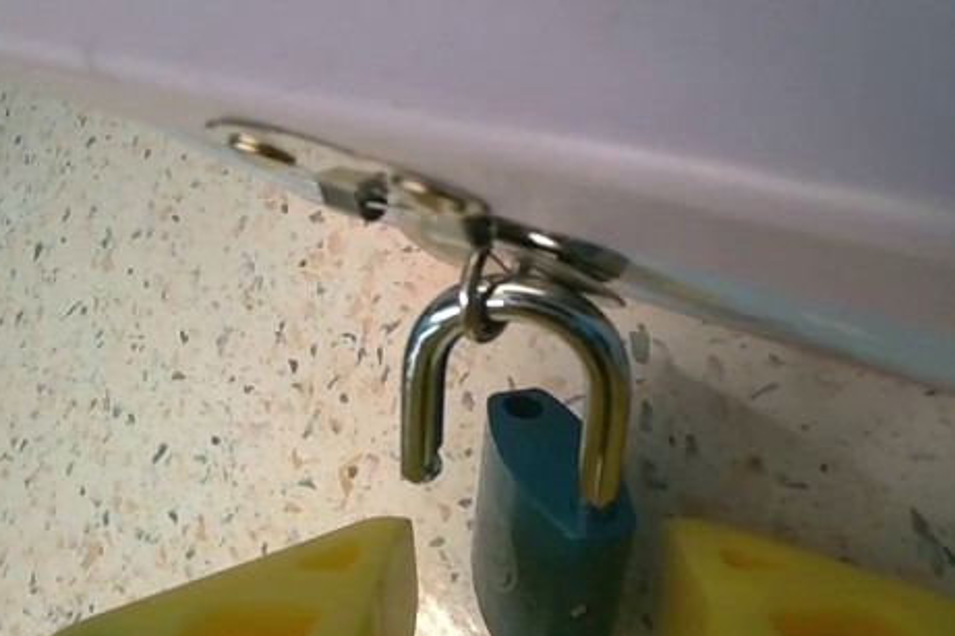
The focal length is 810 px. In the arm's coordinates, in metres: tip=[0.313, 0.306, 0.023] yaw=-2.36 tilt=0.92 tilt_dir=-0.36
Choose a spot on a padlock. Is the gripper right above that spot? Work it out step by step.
Padlock: pixel (552, 547)
Spot straight below the gripper: (535, 558)
Offset right in the image ~ 0.009 m
Offset up in the image ~ 0.001 m
Image right, in the arm's axes = (cos(yaw), sin(yaw)) = (cos(-2.36), sin(-2.36)) = (-0.710, -0.704)
Image up, in the arm's axes = (-sin(yaw), cos(yaw)) = (0.704, -0.710)
Move = offset right * image right + offset up * image up = 0.009 * (-0.710, -0.704) + 0.001 * (0.704, -0.710) = (-0.006, -0.007) m
New position = tip + move = (0.313, 0.306) + (-0.006, -0.007) = (0.307, 0.299) m
Distance to move = sqrt((-0.006)**2 + (-0.007)**2) = 0.009 m
Lined up (within 0.02 m)? 0.009 < 0.02, so yes
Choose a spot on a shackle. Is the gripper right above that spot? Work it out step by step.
Shackle: pixel (516, 353)
Spot straight below the gripper: (535, 558)
Offset right in the image ~ -0.009 m
Offset up in the image ~ 0.028 m
Image right, in the arm's axes = (cos(yaw), sin(yaw)) = (cos(-2.36), sin(-2.36)) = (-0.710, -0.704)
Image up, in the arm's axes = (-sin(yaw), cos(yaw)) = (0.704, -0.710)
Move = offset right * image right + offset up * image up = -0.009 * (-0.710, -0.704) + 0.028 * (0.704, -0.710) = (0.026, -0.014) m
New position = tip + move = (0.313, 0.306) + (0.026, -0.014) = (0.339, 0.292) m
Distance to move = sqrt(0.026**2 + (-0.014)**2) = 0.030 m
Lined up (within 0.02 m)? 0.030 >= 0.02, so no
